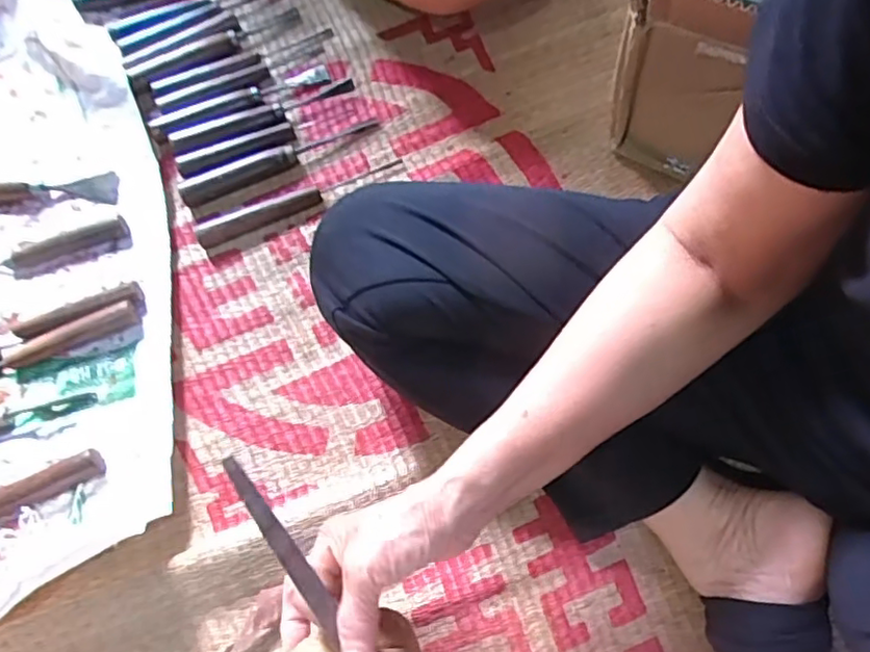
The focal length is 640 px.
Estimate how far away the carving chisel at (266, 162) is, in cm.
58.8
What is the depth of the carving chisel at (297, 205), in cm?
57.5
